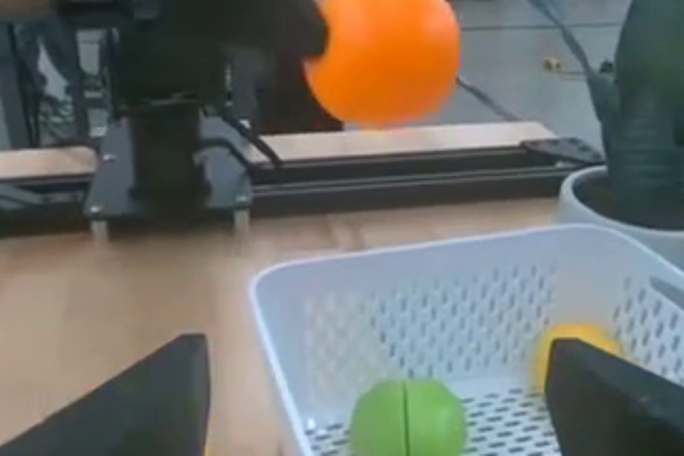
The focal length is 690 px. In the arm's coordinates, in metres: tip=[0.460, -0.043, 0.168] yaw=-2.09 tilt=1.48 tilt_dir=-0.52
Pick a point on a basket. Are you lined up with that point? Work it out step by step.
Basket: pixel (439, 308)
Going straight down, the gripper lands: below the image
Error right in the image ≈ 0.048 m
Error up in the image ≈ 0.216 m
Image right, in the arm's axes = (cos(yaw), sin(yaw)) = (cos(-2.09), sin(-2.09)) = (-0.496, -0.868)
Image up, in the arm's axes = (-sin(yaw), cos(yaw)) = (0.868, -0.496)
Move = error right * image right + error up * image up = 0.048 * (-0.496, -0.868) + 0.216 * (0.868, -0.496) = (0.164, -0.149) m
Target = tip + move = (0.460, -0.043) + (0.164, -0.149) = (0.624, -0.192) m
Length of the move = sqrt(0.164^2 + (-0.149)^2) = 0.222 m
Lined up (within 0.02 m)? 0.222 >= 0.02, so no
